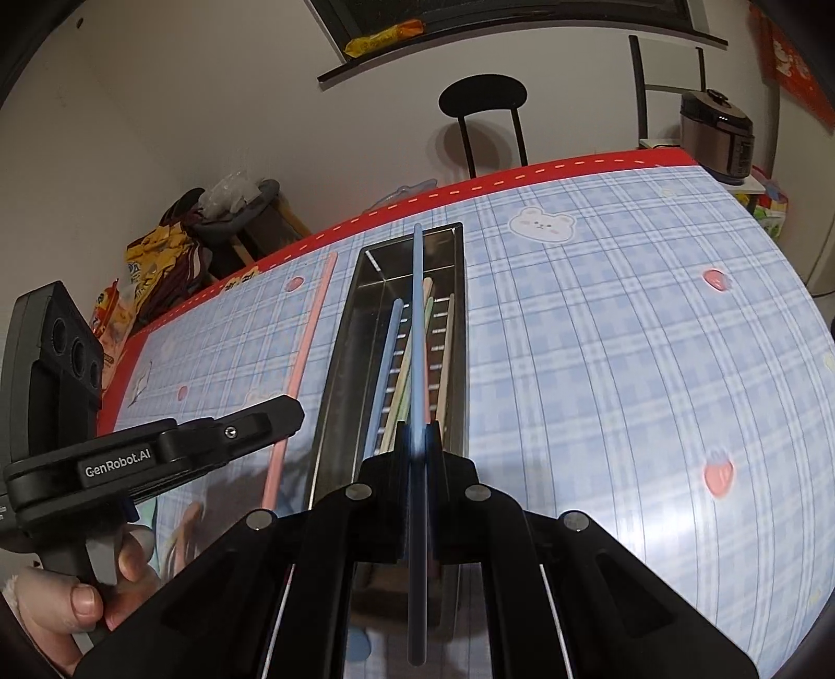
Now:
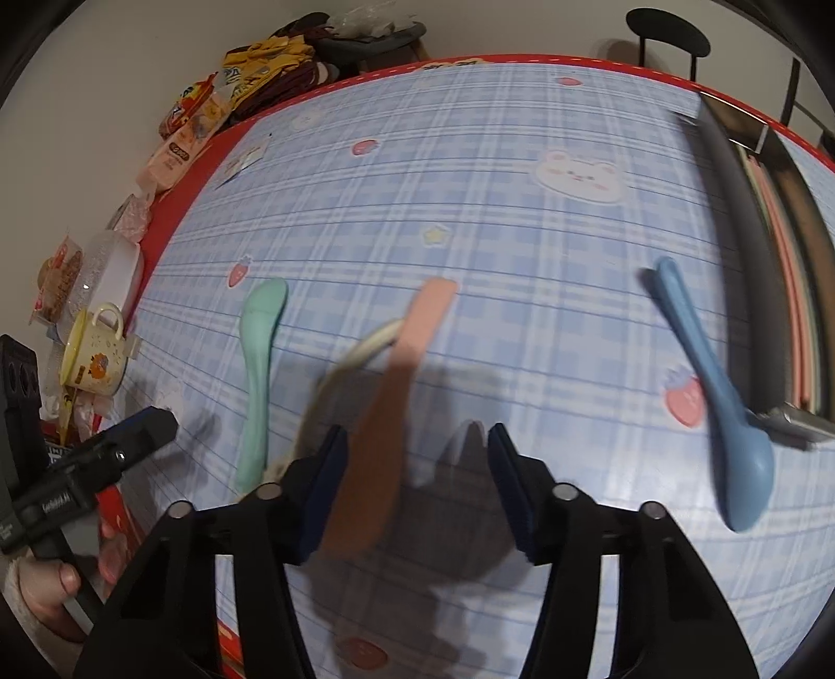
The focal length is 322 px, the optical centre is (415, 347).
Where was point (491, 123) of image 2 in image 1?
[232, 366]
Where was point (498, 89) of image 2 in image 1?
[249, 317]
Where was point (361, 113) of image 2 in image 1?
[187, 351]
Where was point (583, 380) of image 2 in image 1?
hidden
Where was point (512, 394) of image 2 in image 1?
hidden
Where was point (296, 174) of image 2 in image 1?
[158, 412]
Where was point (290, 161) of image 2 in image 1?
[156, 397]
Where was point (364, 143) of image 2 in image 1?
[182, 389]
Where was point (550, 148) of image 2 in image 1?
[251, 388]
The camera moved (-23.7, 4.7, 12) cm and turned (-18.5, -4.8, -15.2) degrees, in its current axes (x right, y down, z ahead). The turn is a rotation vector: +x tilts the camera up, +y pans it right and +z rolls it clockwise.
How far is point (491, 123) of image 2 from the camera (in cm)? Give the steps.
Same point in image 1: (232, 366)
Lens distortion: too large to triangulate
Estimated depth ≈ 21.6 cm
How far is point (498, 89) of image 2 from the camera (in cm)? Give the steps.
Same point in image 1: (249, 317)
Lens distortion: too large to triangulate
Estimated depth ≈ 23.7 cm
